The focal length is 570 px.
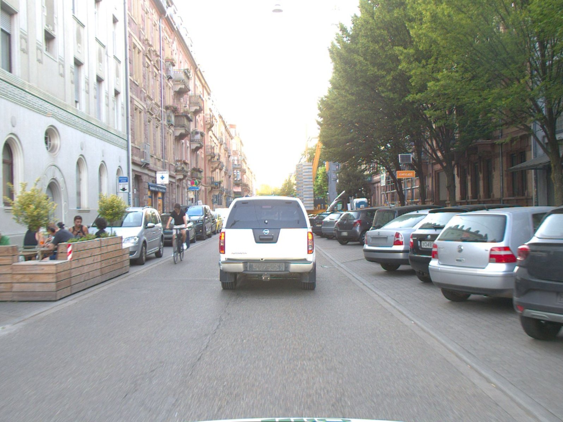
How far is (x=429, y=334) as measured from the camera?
7.08 metres

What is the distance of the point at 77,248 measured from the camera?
34.8 feet

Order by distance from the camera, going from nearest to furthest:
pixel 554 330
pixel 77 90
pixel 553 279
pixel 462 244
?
pixel 553 279 → pixel 554 330 → pixel 462 244 → pixel 77 90

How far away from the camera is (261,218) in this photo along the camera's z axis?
1108 cm

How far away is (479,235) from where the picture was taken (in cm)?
838

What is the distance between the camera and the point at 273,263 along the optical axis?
10.0 meters

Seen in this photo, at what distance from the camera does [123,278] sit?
514 inches

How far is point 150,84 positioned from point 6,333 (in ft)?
106

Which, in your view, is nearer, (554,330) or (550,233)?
(550,233)

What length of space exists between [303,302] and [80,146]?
54.0 ft

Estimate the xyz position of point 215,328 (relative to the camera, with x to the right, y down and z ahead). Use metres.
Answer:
(-0.85, 1.44, 7.30)

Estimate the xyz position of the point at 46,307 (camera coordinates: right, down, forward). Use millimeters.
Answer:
(-3690, 1442, 8887)

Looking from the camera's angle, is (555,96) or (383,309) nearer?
(383,309)

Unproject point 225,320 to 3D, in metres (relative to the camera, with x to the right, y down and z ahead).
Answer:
(-0.79, 1.46, 7.97)

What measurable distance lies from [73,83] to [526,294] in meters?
20.3

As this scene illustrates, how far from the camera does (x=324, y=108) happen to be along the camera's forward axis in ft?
110

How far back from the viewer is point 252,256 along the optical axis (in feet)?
33.0

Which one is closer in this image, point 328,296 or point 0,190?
point 328,296

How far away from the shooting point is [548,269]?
5.93 m

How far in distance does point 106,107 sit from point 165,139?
1414 cm

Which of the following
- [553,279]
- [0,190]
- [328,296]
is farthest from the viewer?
[0,190]

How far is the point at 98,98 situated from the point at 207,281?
53.2 feet

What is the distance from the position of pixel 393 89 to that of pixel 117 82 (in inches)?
546
